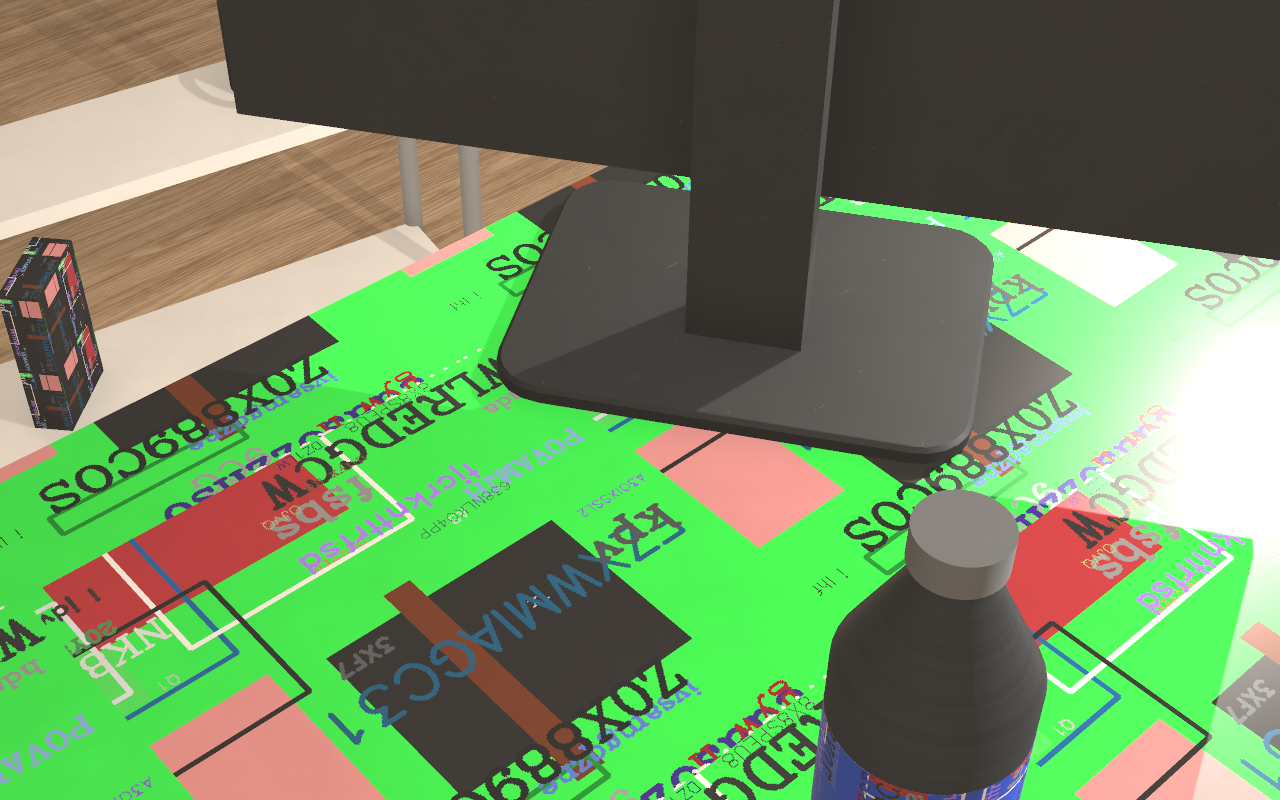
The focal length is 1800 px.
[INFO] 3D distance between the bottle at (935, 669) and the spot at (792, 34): 317 millimeters
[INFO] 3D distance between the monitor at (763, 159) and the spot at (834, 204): 176 millimeters
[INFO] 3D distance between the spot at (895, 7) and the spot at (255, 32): 291 millimeters
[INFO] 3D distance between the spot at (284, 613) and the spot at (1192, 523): 384 millimeters
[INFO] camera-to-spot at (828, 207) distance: 940 millimeters
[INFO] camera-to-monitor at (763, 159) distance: 773 millimeters
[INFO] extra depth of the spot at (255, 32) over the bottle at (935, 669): 315 millimeters
